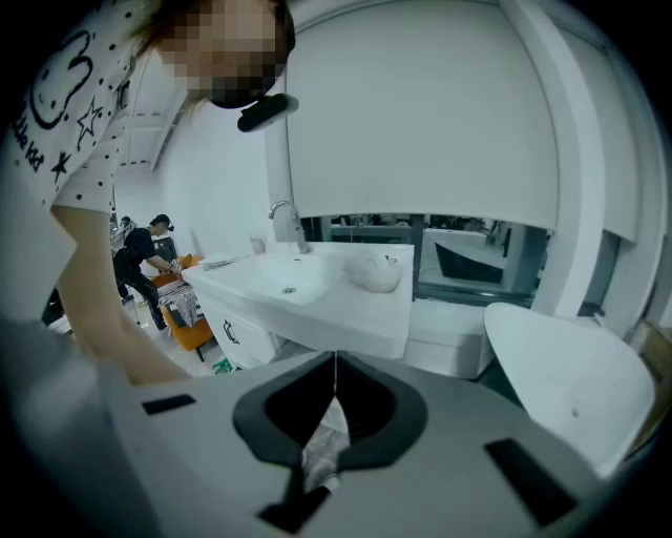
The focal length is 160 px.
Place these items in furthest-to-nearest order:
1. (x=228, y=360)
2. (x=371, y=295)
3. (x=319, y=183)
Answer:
1. (x=228, y=360)
2. (x=319, y=183)
3. (x=371, y=295)

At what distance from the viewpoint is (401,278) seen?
410 millimetres

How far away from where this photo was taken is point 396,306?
0.300 meters

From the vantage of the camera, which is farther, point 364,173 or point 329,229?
point 329,229

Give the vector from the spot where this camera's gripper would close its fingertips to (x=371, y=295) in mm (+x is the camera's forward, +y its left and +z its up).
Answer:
(254, -77, -2)

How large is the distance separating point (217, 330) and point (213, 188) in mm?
1064

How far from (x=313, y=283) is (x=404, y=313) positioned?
1.595ft

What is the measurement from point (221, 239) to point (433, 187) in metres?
1.515

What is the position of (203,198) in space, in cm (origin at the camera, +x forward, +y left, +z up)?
(106.9, 122.4, 65.9)

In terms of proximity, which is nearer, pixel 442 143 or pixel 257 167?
pixel 442 143

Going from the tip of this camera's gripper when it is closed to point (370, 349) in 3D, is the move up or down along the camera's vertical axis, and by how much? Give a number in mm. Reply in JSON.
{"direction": "down", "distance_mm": 69}

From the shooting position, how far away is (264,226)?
2.864ft

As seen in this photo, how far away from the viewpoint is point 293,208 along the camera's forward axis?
0.665 metres

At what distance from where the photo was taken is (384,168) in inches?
25.66

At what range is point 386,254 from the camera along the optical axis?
0.596 metres

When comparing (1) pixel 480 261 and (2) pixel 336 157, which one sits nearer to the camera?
(2) pixel 336 157

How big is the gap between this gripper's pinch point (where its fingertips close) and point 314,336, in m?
0.191

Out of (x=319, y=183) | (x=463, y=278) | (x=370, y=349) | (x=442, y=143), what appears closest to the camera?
(x=370, y=349)

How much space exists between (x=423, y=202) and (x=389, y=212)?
0.170m

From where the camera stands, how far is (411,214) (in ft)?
2.380

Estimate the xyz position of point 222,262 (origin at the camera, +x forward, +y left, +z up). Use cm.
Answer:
(68.9, 59.9, 5.0)

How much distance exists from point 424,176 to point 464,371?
3.449 ft

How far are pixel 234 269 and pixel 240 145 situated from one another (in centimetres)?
77.4

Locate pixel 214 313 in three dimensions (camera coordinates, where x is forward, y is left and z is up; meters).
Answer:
(0.604, 0.580, -0.191)

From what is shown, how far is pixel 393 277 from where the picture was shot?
377 mm

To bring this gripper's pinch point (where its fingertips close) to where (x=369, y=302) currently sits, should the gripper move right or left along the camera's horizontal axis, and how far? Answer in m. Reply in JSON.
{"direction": "right", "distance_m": 0.068}

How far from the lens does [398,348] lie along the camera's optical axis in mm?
219
